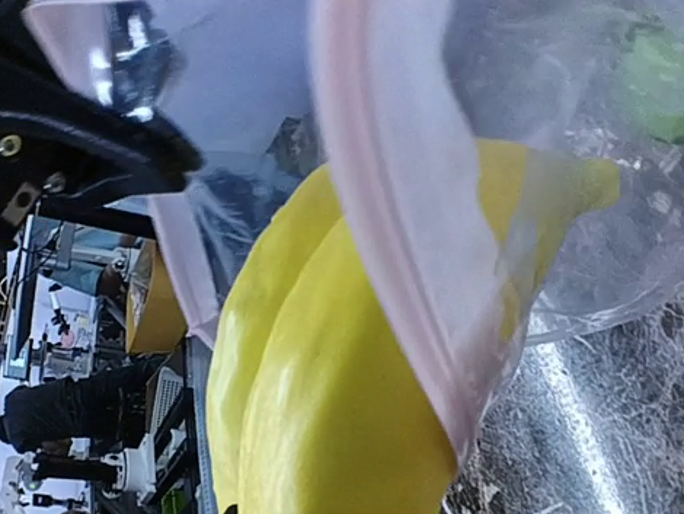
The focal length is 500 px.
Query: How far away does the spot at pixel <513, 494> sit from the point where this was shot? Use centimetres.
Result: 29.8 centimeters
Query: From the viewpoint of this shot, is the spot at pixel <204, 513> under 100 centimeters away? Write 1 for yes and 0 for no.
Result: 1
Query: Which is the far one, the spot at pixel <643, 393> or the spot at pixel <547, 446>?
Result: the spot at pixel <547, 446>
